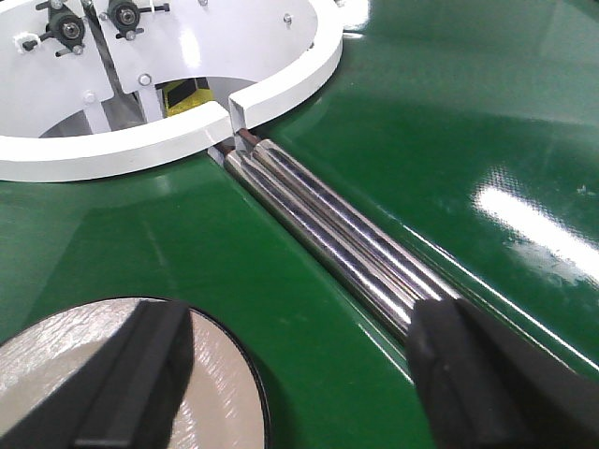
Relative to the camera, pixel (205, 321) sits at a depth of 33.7cm.
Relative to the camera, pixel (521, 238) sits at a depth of 45.4cm.
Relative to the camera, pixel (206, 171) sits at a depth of 52.9cm.
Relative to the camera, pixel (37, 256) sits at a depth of 44.7cm.
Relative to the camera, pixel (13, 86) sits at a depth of 81.6cm.
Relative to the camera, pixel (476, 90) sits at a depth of 64.2cm.
